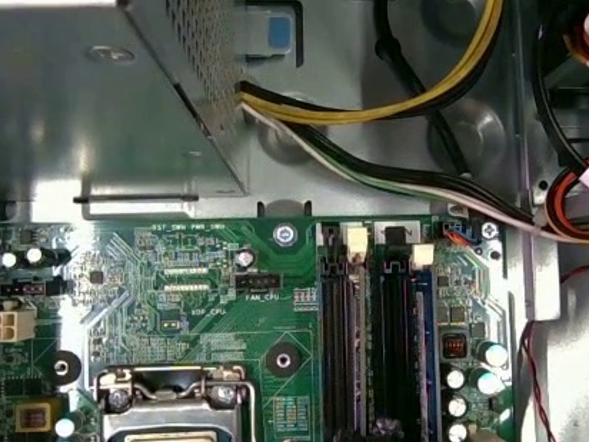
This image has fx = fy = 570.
Camera-to-spot at (x=471, y=222) range? No need to be exact.
about 198 mm
Tell me the distance from the viewpoint to the power supply box at (x=46, y=42). No need to be exact.
about 69 mm
Work out how far the spot at (x=322, y=173) is from the camera's viewpoint. No need to be exact.
about 211 mm
